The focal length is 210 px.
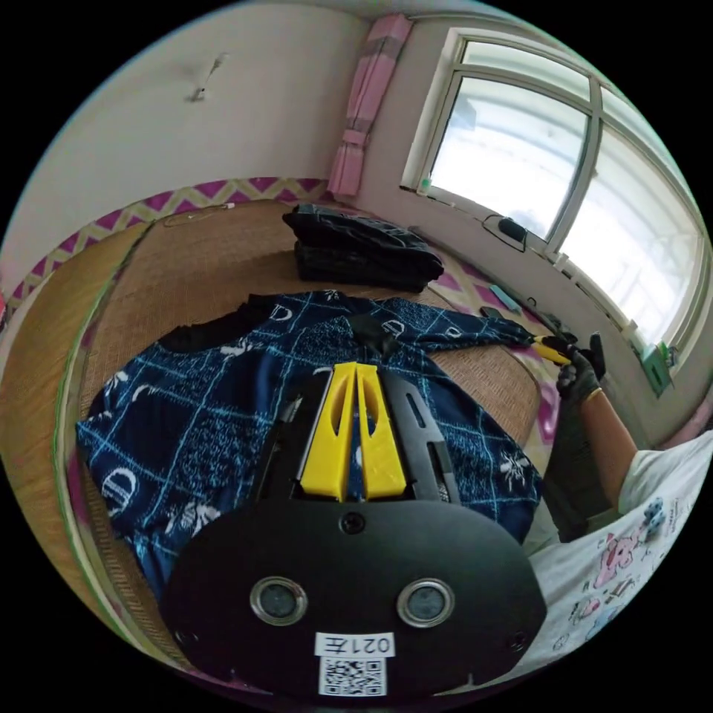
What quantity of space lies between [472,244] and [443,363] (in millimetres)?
1324

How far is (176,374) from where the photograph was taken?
29.7cm

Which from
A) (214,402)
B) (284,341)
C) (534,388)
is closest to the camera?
(214,402)

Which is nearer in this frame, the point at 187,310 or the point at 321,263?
the point at 187,310

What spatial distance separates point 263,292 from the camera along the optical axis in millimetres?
564

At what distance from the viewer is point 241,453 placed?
0.257 m

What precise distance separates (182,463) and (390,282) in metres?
0.727

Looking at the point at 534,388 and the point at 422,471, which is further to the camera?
the point at 534,388

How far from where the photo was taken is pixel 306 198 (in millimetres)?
1859

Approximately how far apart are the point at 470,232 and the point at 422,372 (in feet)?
4.734

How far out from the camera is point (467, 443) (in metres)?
0.347

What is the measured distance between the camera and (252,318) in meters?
0.429

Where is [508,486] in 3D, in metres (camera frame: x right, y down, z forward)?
(0.295, 0.242, 0.306)

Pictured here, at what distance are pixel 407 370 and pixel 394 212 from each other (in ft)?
6.083

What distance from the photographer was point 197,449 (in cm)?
23.9

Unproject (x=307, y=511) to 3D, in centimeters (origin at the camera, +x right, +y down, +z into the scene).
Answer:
(-1.5, 4.2, 4.9)

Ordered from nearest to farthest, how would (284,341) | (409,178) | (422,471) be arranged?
(422,471) < (284,341) < (409,178)

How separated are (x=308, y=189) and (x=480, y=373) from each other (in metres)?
2.514

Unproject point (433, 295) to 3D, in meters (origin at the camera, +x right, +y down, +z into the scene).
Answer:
(0.295, -0.270, 0.773)

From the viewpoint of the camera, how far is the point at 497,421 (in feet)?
1.350

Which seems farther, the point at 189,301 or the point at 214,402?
the point at 189,301

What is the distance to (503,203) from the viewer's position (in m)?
1.052

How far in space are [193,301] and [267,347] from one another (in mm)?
354
